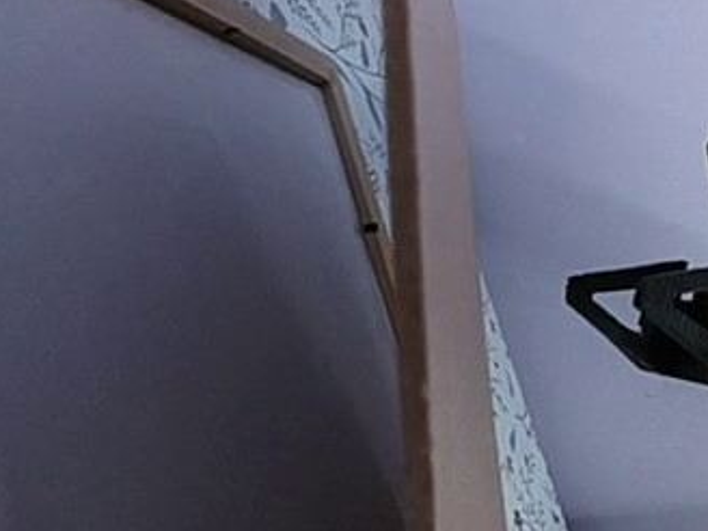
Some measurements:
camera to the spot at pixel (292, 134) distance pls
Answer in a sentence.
The distance between the lens and the spot at pixel (292, 134) is 33.0 cm.
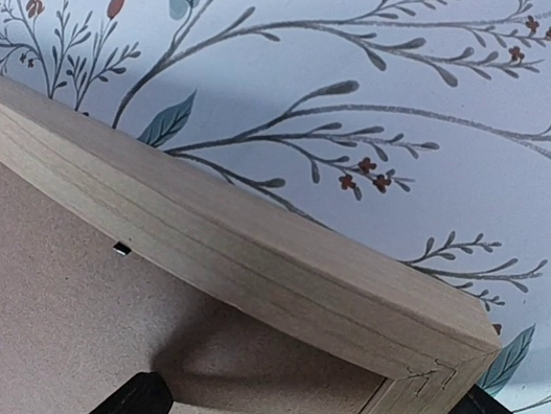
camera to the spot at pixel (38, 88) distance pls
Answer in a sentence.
The distance between the lens and the spot at pixel (38, 88) is 11.0 cm.
